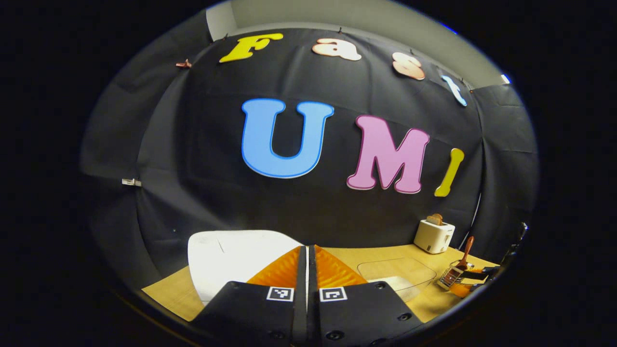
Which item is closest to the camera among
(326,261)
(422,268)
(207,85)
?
(326,261)

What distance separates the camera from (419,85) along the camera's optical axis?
508 mm

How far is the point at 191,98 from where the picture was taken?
49.1 cm

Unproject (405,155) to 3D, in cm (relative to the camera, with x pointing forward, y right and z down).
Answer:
(52.3, 38.4, -9.8)

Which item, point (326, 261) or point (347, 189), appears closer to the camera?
point (326, 261)

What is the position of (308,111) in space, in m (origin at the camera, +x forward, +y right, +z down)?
(0.517, 0.000, -0.271)

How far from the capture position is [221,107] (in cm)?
51.1

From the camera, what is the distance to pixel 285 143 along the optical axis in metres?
0.528

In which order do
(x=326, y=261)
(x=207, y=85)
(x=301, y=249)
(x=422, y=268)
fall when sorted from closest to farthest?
(x=326, y=261) → (x=301, y=249) → (x=422, y=268) → (x=207, y=85)

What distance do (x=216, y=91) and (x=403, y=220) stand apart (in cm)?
107.8

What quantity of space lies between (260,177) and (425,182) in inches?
27.34

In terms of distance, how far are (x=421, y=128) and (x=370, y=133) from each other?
26.6 centimetres

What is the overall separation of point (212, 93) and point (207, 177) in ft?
1.432

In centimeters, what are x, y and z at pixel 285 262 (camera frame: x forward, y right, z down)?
(9.6, -1.7, 7.1)

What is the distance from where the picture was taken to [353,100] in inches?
20.36

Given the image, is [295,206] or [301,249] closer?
[301,249]

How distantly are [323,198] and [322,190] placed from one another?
38mm

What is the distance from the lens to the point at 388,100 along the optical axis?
0.513 meters

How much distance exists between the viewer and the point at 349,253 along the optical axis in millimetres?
577

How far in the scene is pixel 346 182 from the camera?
550 millimetres

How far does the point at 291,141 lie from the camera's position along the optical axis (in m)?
0.528

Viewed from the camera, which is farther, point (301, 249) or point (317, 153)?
point (317, 153)

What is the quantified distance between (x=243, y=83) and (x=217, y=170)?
1.445 ft
